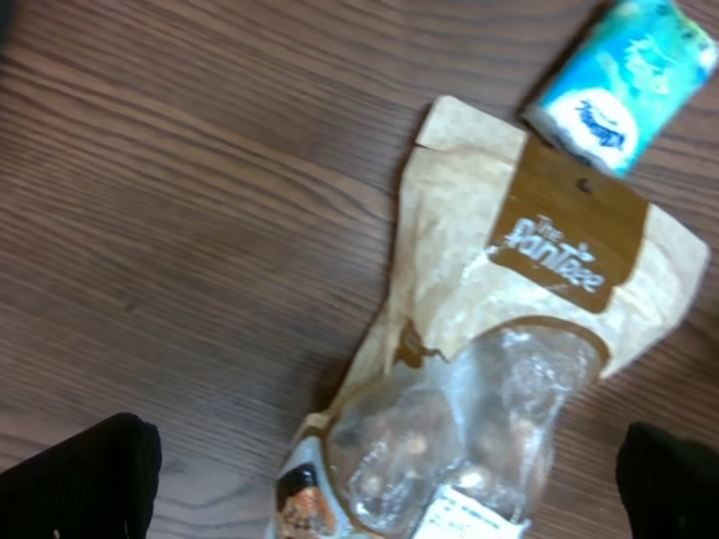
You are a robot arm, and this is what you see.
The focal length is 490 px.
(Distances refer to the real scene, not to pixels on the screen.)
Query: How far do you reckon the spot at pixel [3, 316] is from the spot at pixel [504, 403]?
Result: 23.7 cm
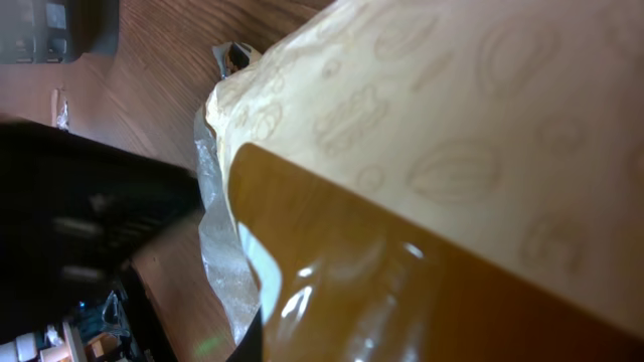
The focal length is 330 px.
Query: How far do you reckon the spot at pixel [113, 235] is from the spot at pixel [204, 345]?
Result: 19.2 cm
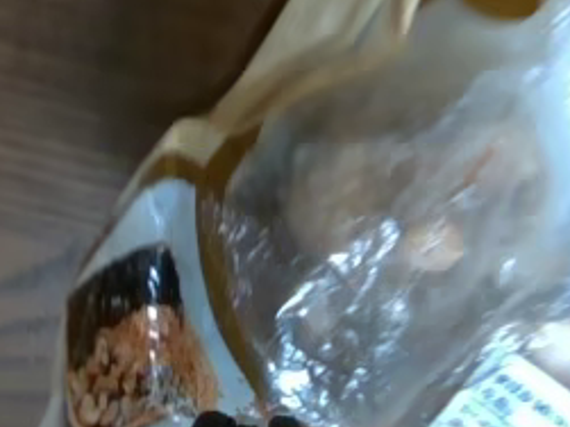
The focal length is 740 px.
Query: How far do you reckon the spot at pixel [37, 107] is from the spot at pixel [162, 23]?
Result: 3.0 cm
